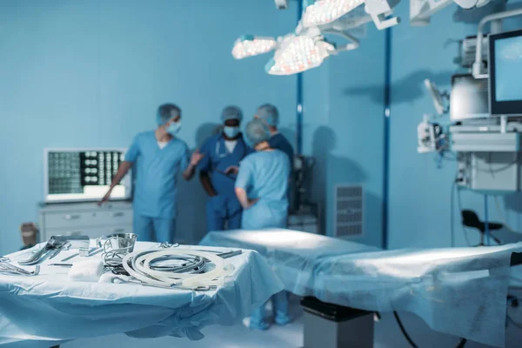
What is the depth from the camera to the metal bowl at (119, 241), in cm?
169.6
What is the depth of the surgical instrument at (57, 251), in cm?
181.7
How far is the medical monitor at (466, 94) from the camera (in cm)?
348.0
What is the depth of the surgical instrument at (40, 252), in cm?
173.8
